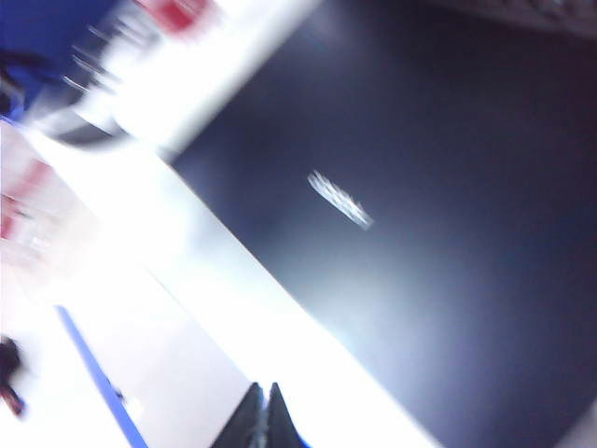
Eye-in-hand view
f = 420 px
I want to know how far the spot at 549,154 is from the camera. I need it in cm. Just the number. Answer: 24.7
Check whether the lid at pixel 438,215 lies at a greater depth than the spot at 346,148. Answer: no
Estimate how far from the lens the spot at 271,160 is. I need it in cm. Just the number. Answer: 34.3
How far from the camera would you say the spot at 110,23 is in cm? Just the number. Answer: 54.6
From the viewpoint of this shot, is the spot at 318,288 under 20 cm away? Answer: no
